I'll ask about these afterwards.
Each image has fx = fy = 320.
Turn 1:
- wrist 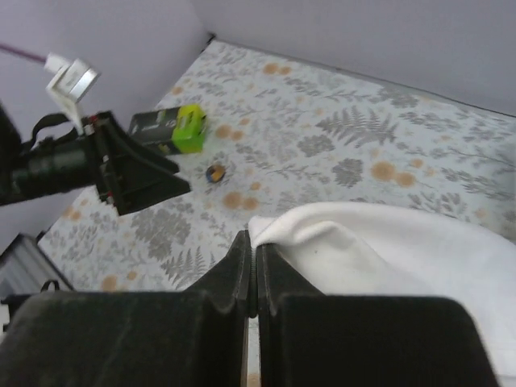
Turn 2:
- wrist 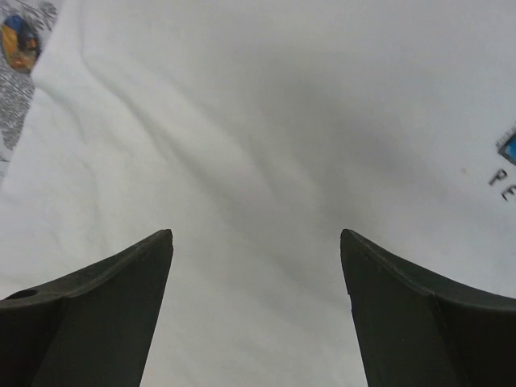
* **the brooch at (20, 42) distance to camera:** 10.3 inches
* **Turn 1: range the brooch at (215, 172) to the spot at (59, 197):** 17.7 inches
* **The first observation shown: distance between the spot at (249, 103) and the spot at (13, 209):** 24.1 inches
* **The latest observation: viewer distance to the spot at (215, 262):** 9.6 inches
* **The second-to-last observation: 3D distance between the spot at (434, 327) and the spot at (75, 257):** 31.4 inches
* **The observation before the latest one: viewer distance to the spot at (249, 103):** 29.1 inches
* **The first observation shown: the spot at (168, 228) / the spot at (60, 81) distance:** 15.3 inches
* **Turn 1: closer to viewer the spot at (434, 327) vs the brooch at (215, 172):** the spot at (434, 327)
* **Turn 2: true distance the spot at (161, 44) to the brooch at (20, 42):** 5.3 inches
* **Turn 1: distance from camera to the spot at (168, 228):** 25.6 inches
